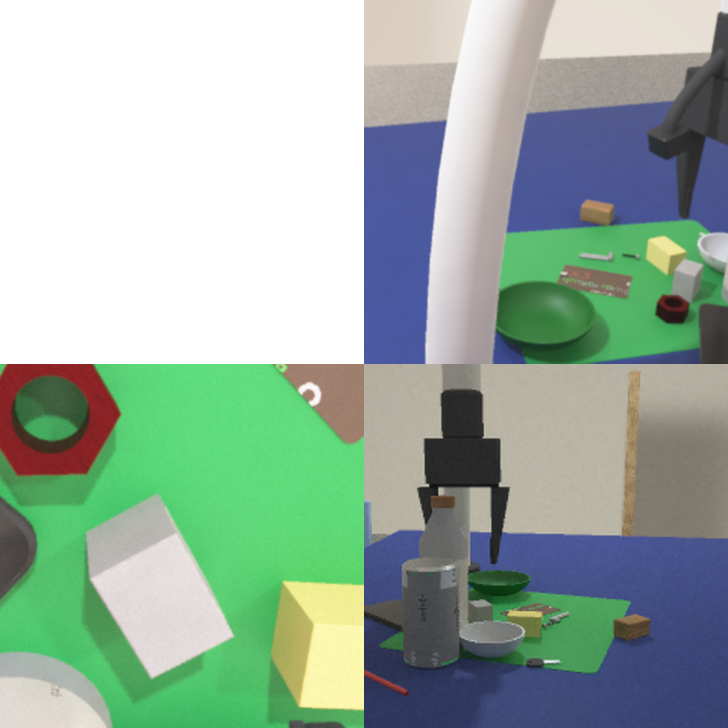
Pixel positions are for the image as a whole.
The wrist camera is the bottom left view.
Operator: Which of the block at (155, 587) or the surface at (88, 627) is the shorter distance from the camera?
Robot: The block at (155, 587) sits closer.
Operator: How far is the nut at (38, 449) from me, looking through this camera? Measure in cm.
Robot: It's roughly 18.0 centimeters from the lens.
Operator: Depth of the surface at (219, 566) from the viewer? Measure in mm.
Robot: The depth is 216 millimeters.
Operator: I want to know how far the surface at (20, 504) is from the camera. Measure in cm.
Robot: Approximately 19.9 centimeters.
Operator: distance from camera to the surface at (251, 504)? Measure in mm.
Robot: It's roughly 210 millimeters from the lens.
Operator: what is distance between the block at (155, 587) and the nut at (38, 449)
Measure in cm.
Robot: Just about 4.8 centimeters.
